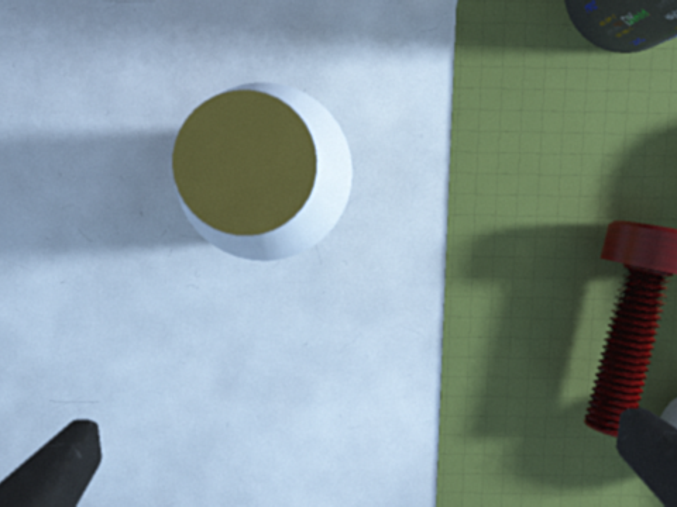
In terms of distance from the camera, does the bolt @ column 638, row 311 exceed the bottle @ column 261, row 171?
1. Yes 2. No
1. Yes
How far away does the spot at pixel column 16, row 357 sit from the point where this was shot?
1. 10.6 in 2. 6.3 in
1. 10.6 in
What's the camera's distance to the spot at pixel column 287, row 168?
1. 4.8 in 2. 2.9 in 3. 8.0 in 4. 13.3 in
1. 4.8 in
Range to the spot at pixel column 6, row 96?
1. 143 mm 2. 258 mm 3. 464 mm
2. 258 mm
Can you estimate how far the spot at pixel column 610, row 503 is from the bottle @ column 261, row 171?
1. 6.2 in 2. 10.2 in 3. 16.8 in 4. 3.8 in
2. 10.2 in
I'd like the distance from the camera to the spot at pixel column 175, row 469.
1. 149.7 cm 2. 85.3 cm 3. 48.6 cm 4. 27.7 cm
4. 27.7 cm
